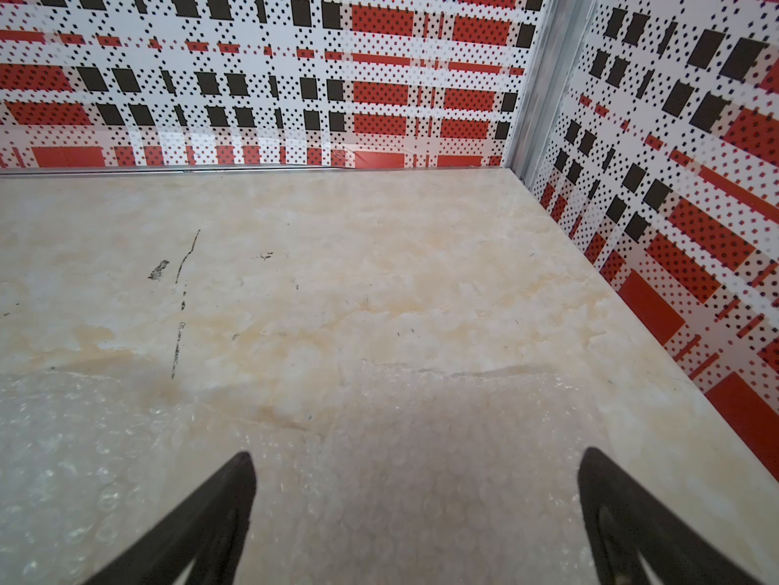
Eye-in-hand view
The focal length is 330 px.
The gap from the gripper tips to the bubble wrap at 421,490 is around 91 millimeters.
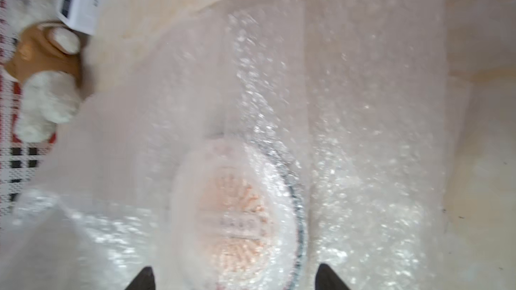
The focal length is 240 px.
The gap from the gripper tips to the bubble wrap at 307,69 is around 185 millimeters.
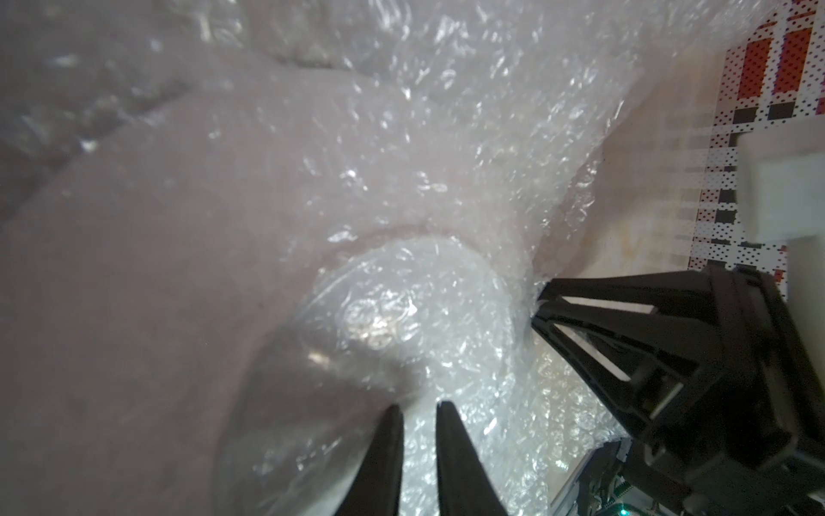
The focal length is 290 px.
The gap from the gripper tips to the bubble wrap sheet at 227,181 is around 84 millimeters.
